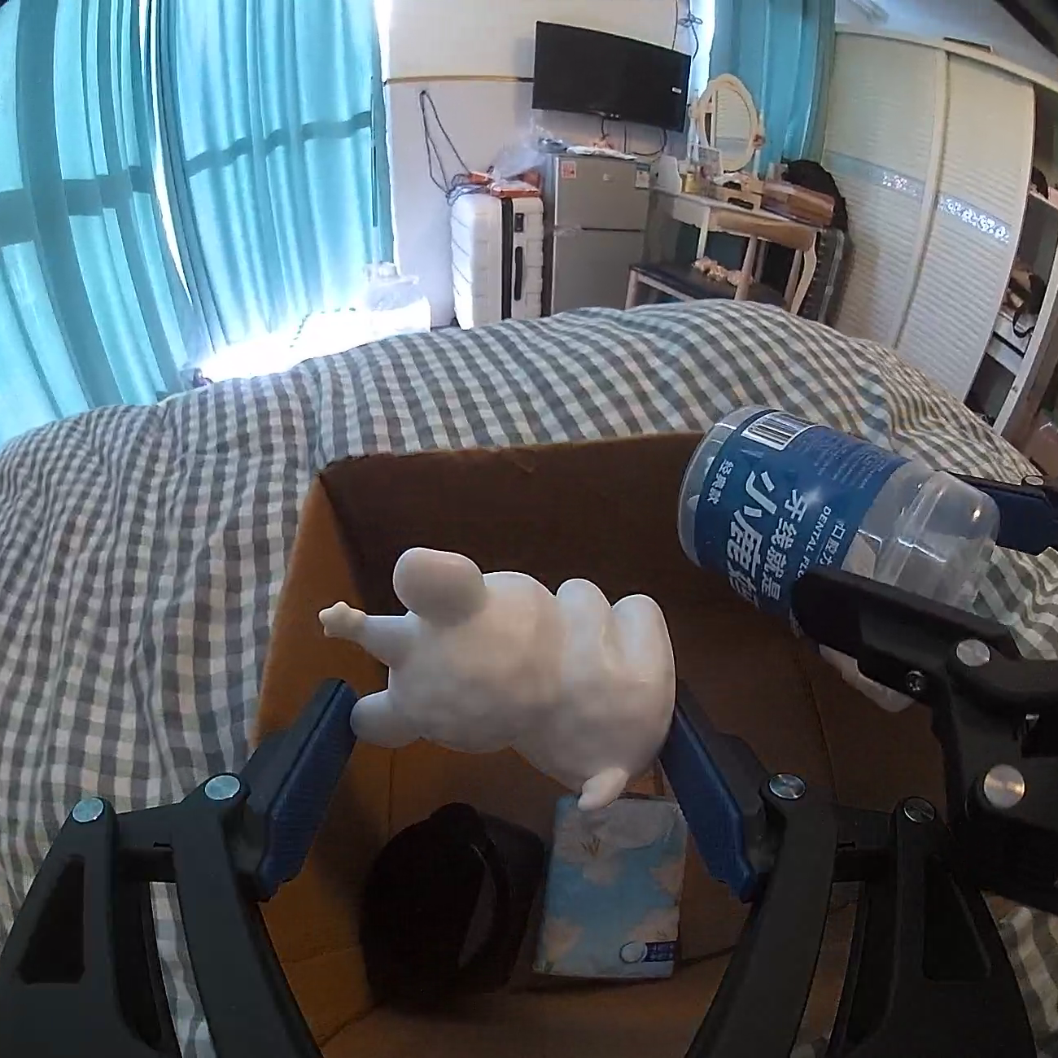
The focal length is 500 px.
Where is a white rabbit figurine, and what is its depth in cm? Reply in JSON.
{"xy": [522, 666], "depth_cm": 9.3}
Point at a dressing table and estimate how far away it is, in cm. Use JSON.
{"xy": [749, 219], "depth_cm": 108.1}
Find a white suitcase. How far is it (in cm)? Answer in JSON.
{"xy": [497, 253], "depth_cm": 154.2}
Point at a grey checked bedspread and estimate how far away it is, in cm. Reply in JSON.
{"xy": [98, 570], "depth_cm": 25.4}
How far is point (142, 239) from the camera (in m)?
1.115
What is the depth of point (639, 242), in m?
1.660
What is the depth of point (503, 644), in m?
0.093
